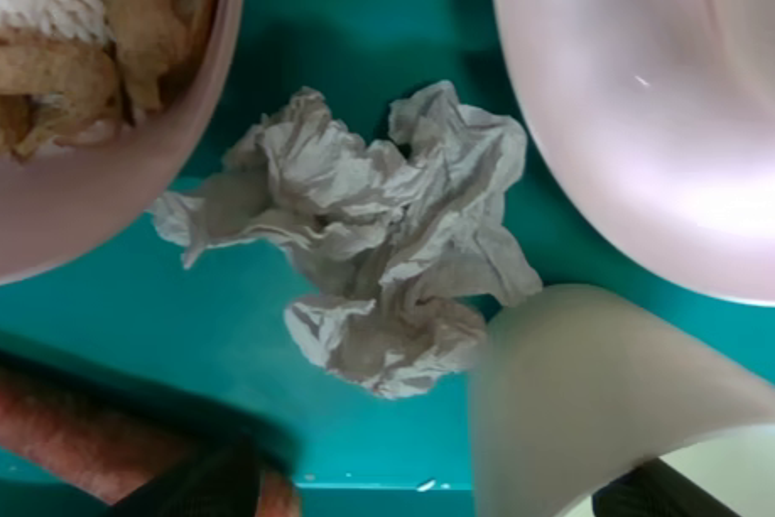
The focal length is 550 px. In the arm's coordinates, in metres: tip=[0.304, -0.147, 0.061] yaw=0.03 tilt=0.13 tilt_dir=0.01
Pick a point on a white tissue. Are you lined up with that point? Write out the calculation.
White tissue: pixel (380, 218)
Spot straight below the gripper: (409, 361)
Gap right in the image ≈ -0.005 m
Gap up in the image ≈ 0.028 m
Image right, in the arm's axes = (cos(yaw), sin(yaw)) = (cos(0.03), sin(0.03)) = (1.000, 0.030)
Image up, in the arm's axes = (-sin(yaw), cos(yaw)) = (-0.030, 1.000)
Move = gap right * image right + gap up * image up = -0.005 * (1.000, 0.030) + 0.028 * (-0.030, 1.000) = (-0.006, 0.028) m
New position = tip + move = (0.304, -0.147) + (-0.006, 0.028) = (0.298, -0.119) m
Length of the move = sqrt((-0.006)^2 + 0.028^2) = 0.029 m
Lined up (within 0.02 m)? 0.029 >= 0.02, so no
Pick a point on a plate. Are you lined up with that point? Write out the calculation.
Plate: pixel (709, 186)
Spot straight below the gripper: (409, 361)
Gap right in the image ≈ 0.084 m
Gap up in the image ≈ 0.026 m
Image right, in the arm's axes = (cos(yaw), sin(yaw)) = (cos(0.03), sin(0.03)) = (1.000, 0.030)
Image up, in the arm's axes = (-sin(yaw), cos(yaw)) = (-0.030, 1.000)
Move = gap right * image right + gap up * image up = 0.084 * (1.000, 0.030) + 0.026 * (-0.030, 1.000) = (0.083, 0.029) m
New position = tip + move = (0.304, -0.147) + (0.083, 0.029) = (0.387, -0.118) m
Length of the move = sqrt(0.083^2 + 0.029^2) = 0.088 m
Lined up (within 0.02 m)? 0.088 >= 0.02, so no
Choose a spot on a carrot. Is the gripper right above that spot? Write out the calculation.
Carrot: pixel (86, 443)
Spot straight below the gripper: (409, 361)
Gap right in the image ≈ -0.086 m
Gap up in the image ≈ -0.038 m
Image right, in the arm's axes = (cos(yaw), sin(yaw)) = (cos(0.03), sin(0.03)) = (1.000, 0.030)
Image up, in the arm's axes = (-sin(yaw), cos(yaw)) = (-0.030, 1.000)
Move = gap right * image right + gap up * image up = -0.086 * (1.000, 0.030) + (-0.038) * (-0.030, 1.000) = (-0.085, -0.041) m
New position = tip + move = (0.304, -0.147) + (-0.085, -0.041) = (0.219, -0.188) m
Length of the move = sqrt((-0.085)^2 + (-0.041)^2) = 0.094 m
Lined up (within 0.02 m)? 0.094 >= 0.02, so no
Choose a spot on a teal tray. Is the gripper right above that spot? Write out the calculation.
Teal tray: pixel (368, 26)
Spot straight below the gripper: (409, 361)
Gap right in the image ≈ -0.005 m
Gap up in the image ≈ 0.065 m
Image right, in the arm's axes = (cos(yaw), sin(yaw)) = (cos(0.03), sin(0.03)) = (1.000, 0.030)
Image up, in the arm's axes = (-sin(yaw), cos(yaw)) = (-0.030, 1.000)
Move = gap right * image right + gap up * image up = -0.005 * (1.000, 0.030) + 0.065 * (-0.030, 1.000) = (-0.007, 0.065) m
New position = tip + move = (0.304, -0.147) + (-0.007, 0.065) = (0.297, -0.082) m
Length of the move = sqrt((-0.007)^2 + 0.065^2) = 0.065 m
Lined up (within 0.02 m)? 0.065 >= 0.02, so no
